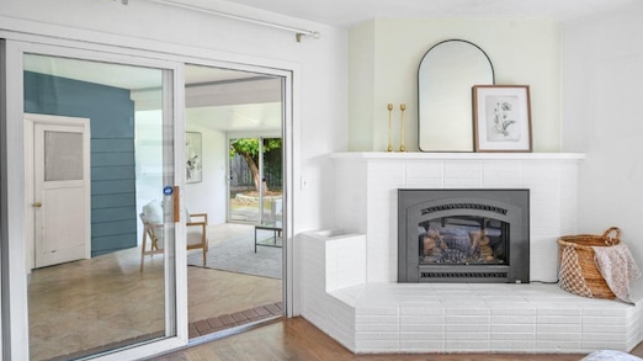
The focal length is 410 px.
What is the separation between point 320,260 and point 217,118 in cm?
467

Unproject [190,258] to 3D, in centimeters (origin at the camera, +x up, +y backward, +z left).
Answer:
(-99, -525, 167)

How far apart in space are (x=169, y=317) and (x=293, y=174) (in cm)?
130

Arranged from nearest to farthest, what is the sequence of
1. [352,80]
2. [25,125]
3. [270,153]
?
[25,125], [352,80], [270,153]

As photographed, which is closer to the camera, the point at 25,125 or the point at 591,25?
the point at 25,125

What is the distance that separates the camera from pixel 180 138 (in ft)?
8.69

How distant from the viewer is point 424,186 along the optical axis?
301 cm

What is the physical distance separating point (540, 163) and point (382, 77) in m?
1.35

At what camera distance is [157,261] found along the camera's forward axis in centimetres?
269

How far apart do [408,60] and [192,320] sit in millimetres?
2593

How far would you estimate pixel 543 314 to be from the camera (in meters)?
2.53

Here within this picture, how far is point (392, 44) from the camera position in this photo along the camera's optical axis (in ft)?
10.0

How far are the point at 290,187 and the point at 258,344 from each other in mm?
1127

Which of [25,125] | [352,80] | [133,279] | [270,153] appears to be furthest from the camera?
[270,153]

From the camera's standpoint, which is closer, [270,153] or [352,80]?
[352,80]

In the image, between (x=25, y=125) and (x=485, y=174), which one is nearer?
(x=25, y=125)

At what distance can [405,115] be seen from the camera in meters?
3.12

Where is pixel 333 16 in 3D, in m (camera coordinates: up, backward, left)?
(1.23, -3.01, -0.09)

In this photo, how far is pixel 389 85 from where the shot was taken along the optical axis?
10.2 feet

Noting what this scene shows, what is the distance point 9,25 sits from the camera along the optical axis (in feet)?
6.87

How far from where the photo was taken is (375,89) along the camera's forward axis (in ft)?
10.2

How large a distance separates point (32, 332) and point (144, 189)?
0.96m

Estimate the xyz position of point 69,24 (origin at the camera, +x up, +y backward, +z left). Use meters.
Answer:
(0.86, -2.26, 1.38)
